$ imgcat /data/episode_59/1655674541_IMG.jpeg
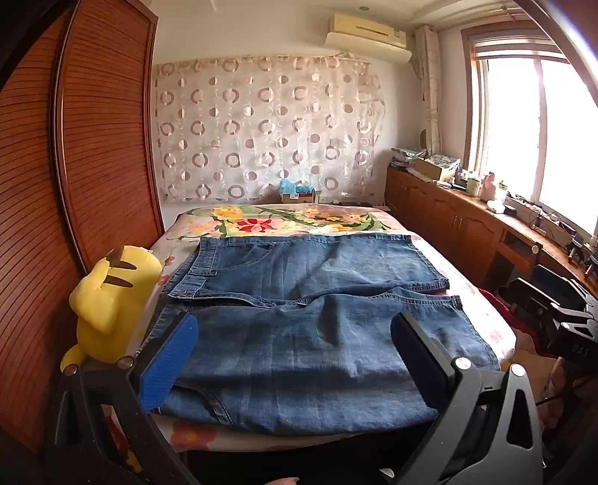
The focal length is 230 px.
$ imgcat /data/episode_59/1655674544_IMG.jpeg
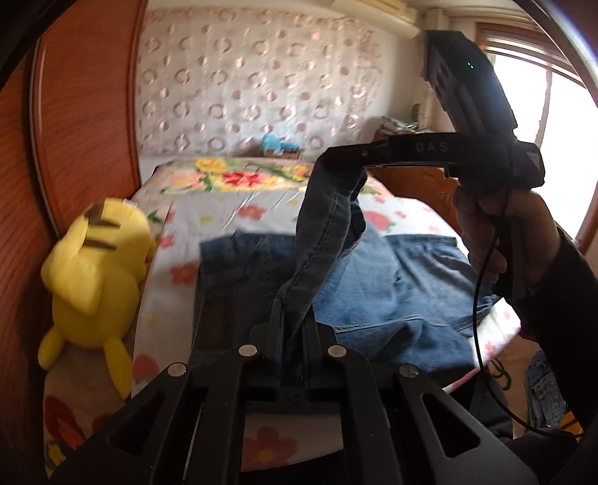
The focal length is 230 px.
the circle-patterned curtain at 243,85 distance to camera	1568 millimetres
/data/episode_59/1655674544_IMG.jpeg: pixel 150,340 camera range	203 millimetres
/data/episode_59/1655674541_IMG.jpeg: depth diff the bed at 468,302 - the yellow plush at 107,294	-73 millimetres
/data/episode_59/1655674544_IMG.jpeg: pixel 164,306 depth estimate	240 millimetres
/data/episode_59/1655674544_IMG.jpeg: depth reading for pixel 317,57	1489 millimetres
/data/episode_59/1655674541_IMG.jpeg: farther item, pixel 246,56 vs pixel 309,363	pixel 246,56
